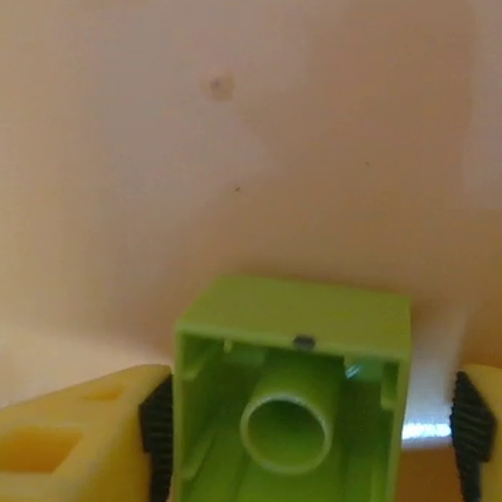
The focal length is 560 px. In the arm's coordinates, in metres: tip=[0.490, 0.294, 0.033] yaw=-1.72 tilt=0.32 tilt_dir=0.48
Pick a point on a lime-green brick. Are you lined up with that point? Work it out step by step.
Lime-green brick: at (291, 336)
Where the gripper would land: (315, 391)
Error right in the picture ≈ 0.000 m
Error up in the picture ≈ 0.016 m
Picture right, in the arm's axes = (cos(yaw), sin(yaw)) = (cos(-1.72), sin(-1.72)) = (-0.149, -0.989)
Picture up, in the arm's axes = (-sin(yaw), cos(yaw)) = (0.989, -0.149)
Move = error right × picture right + error up × picture up = 0.000 × (-0.149, -0.989) + 0.016 × (0.989, -0.149) = (0.016, -0.002) m
New position = tip + move = (0.490, 0.294) + (0.016, -0.002) = (0.506, 0.292) m
Distance to move = √(0.016² + (-0.002)²) = 0.016 m
Lined up (within 0.02 m)? 0.016 < 0.02, so yes
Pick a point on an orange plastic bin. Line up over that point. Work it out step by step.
Orange plastic bin: at (281, 60)
Where the gripper would land: (315, 391)
Error right in the picture ≈ -0.006 m
Error up in the picture ≈ 0.055 m
Picture right, in the arm's axes = (cos(yaw), sin(yaw)) = (cos(-1.72), sin(-1.72)) = (-0.149, -0.989)
Picture up, in the arm's axes = (-sin(yaw), cos(yaw)) = (0.989, -0.149)
Move = error right × picture right + error up × picture up = -0.006 × (-0.149, -0.989) + 0.055 × (0.989, -0.149) = (0.055, -0.002) m
New position = tip + move = (0.490, 0.294) + (0.055, -0.002) = (0.545, 0.292) m
Distance to move = √(0.055² + (-0.002)²) = 0.055 m
Lined up already (within 0.02 m)? 0.055 ≥ 0.02, so no
